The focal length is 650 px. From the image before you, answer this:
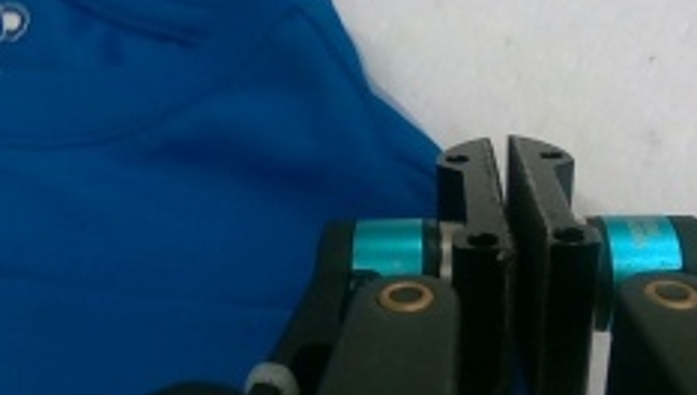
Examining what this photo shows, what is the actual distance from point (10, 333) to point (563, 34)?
118 mm

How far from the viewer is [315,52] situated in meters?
0.133

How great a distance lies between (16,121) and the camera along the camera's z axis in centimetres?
13.6

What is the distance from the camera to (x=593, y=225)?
85mm

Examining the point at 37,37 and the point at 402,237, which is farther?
the point at 37,37

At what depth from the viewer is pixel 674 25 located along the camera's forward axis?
0.129m

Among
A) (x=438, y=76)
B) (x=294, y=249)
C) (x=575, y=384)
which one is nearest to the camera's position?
(x=575, y=384)

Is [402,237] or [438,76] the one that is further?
[438,76]

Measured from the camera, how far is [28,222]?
0.410 ft

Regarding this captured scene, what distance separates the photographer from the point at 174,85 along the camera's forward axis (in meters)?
0.137

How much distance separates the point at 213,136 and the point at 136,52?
0.097 ft

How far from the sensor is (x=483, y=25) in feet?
0.451

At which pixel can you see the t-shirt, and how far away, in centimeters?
[70, 213], 12.5 centimeters

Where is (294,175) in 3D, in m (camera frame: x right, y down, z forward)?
(-0.009, -0.004, 0.123)

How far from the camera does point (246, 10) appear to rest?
0.465 feet

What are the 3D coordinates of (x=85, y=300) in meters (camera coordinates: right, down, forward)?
(-0.045, 0.018, 0.119)

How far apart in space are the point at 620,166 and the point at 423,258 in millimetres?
54
